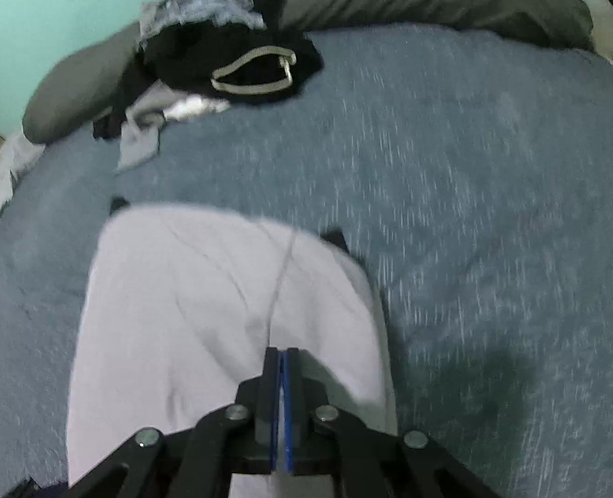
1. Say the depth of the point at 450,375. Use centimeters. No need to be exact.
Approximately 15cm.
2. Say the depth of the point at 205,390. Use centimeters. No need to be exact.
Approximately 11cm.
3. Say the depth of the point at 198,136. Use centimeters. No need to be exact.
Approximately 34cm.
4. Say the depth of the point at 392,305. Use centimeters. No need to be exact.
Approximately 18cm.
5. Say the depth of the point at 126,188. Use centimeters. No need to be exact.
Approximately 33cm.
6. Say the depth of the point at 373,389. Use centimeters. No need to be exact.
Approximately 10cm.
